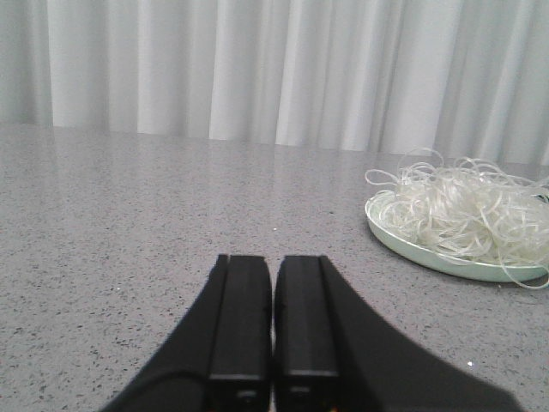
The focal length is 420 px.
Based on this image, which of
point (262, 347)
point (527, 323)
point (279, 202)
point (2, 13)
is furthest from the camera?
point (2, 13)

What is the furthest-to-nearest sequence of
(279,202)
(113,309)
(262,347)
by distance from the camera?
(279,202), (113,309), (262,347)

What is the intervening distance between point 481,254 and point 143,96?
63.2 cm

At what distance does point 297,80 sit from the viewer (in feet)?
2.520

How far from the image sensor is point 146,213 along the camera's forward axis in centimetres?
43.3

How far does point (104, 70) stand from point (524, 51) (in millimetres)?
774

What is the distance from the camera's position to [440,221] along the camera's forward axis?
0.351 m

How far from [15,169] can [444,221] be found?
50.3 centimetres

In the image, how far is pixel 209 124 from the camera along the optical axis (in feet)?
2.612

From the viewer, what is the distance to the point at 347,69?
781mm

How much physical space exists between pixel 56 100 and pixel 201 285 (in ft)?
2.019

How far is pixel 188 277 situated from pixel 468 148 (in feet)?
2.303

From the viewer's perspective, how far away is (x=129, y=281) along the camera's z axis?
0.311 meters

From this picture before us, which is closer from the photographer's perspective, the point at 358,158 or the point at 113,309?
the point at 113,309

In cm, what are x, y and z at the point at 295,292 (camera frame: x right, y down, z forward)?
(0.5, 2.4, 9.8)

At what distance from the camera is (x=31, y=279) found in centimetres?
30.3

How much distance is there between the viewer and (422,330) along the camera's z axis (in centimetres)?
28.4

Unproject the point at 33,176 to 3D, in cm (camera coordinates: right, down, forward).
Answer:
(-29.2, -1.3, 51.3)

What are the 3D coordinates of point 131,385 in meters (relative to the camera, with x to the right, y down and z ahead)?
(-0.022, 0.030, 0.065)

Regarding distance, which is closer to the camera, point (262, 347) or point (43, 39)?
point (262, 347)

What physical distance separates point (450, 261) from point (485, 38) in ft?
1.961

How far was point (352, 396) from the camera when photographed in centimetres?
6.8

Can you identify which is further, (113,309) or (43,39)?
(43,39)
